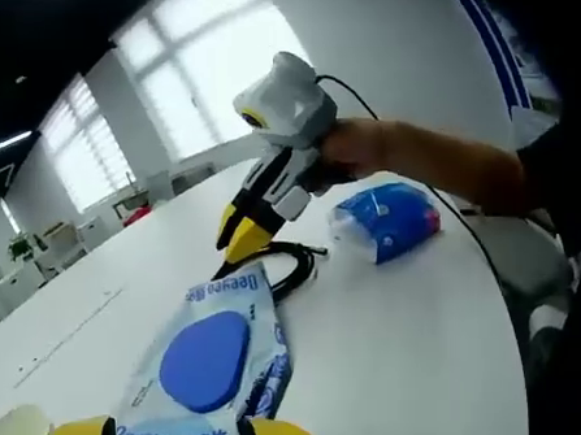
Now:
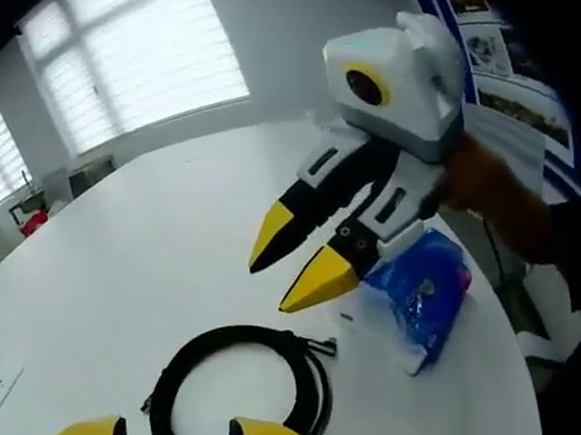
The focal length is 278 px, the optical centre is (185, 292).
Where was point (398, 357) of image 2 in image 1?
[363, 253]
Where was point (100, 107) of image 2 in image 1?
[199, 117]
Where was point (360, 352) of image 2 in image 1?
[344, 256]
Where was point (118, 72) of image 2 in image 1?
[213, 86]
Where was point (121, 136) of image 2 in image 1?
[221, 145]
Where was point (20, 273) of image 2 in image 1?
[129, 241]
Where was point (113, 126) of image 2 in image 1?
[213, 136]
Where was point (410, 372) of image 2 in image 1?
[371, 261]
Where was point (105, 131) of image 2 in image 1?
[206, 140]
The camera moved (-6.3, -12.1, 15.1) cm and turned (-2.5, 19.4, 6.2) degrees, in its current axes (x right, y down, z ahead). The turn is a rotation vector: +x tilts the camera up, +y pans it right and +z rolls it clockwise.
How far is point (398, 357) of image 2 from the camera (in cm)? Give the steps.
Same point in image 1: (363, 253)
Lens distortion: too large to triangulate
Depth: about 16.2 cm
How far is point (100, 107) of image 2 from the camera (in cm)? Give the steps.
Same point in image 1: (199, 117)
Lens distortion: too large to triangulate
Depth: about 192.0 cm
